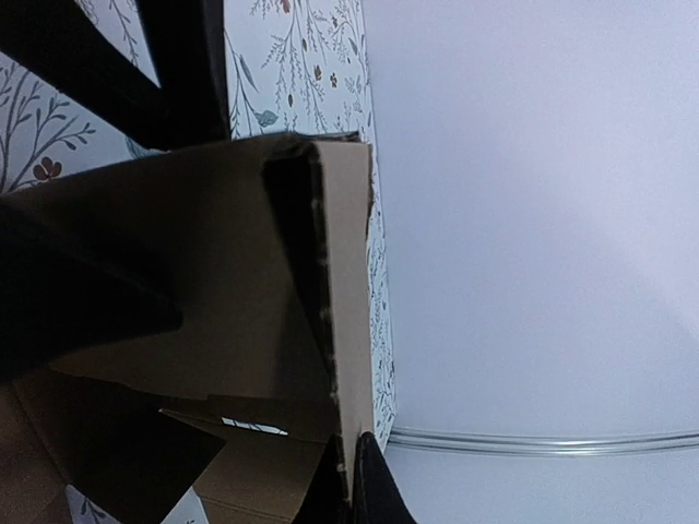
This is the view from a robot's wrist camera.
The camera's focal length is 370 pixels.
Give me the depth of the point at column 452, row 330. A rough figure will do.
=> 23 inches
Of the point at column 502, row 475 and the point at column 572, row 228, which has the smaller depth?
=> the point at column 572, row 228
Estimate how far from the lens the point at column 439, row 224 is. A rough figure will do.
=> 21 inches
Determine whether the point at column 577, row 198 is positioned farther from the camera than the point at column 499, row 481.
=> no
